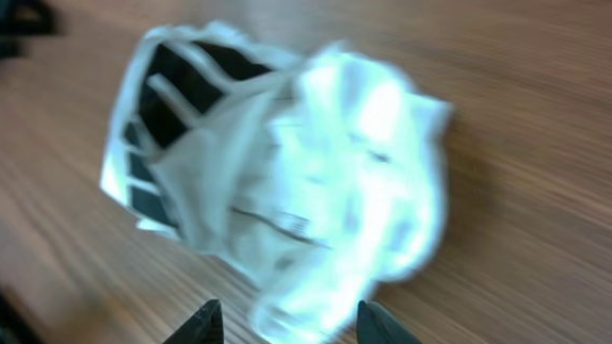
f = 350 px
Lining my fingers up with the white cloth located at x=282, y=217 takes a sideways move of 1 centimeter left.
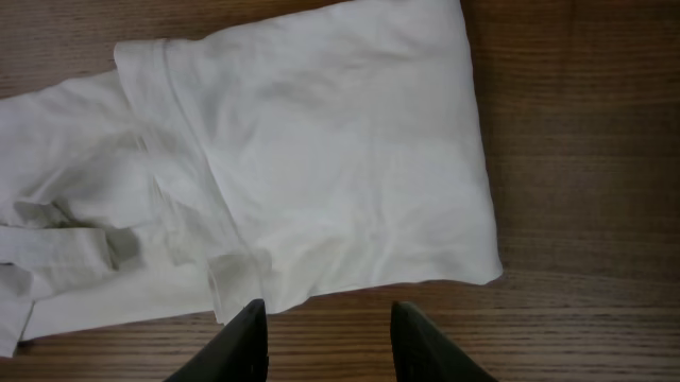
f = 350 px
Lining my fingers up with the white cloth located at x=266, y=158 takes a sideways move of 4 centimeters left.
